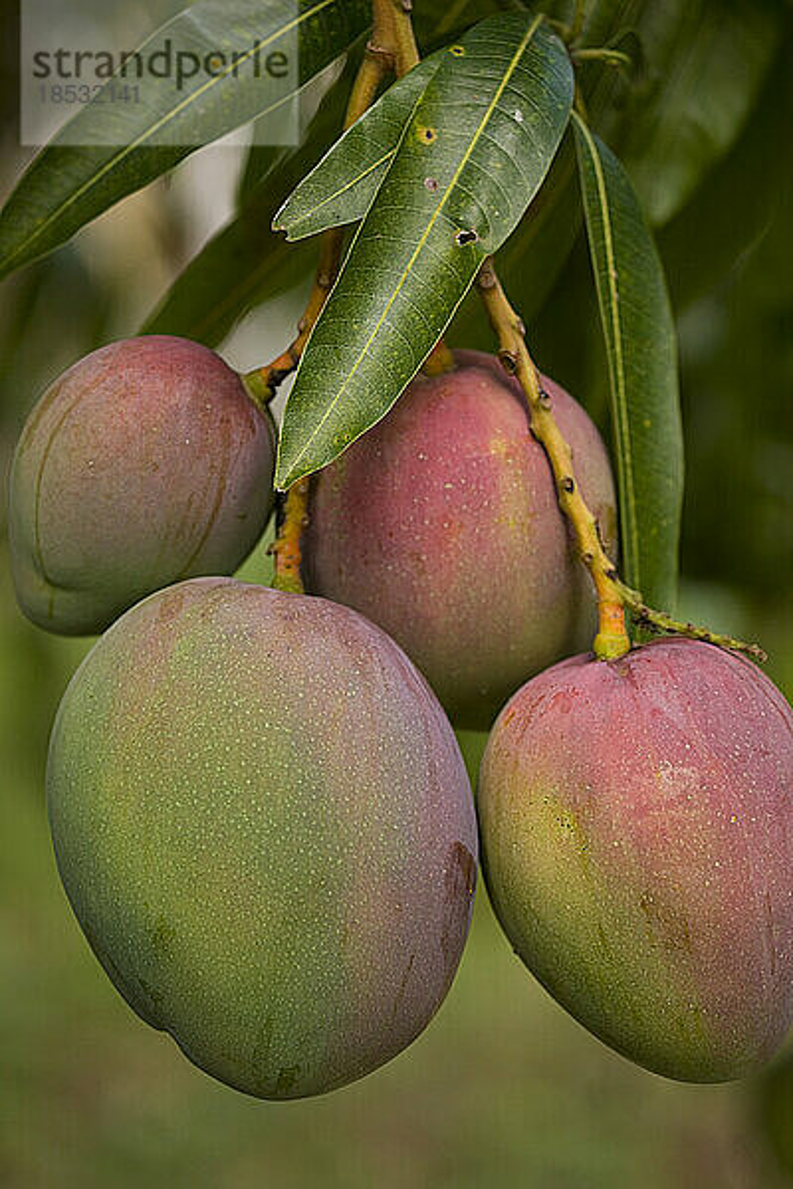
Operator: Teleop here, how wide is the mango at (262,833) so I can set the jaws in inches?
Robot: 3.4 inches
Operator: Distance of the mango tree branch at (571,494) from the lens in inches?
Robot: 19.0 inches
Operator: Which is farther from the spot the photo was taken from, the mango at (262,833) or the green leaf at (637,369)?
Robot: the green leaf
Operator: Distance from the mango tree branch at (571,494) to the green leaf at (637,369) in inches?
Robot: 2.2 inches
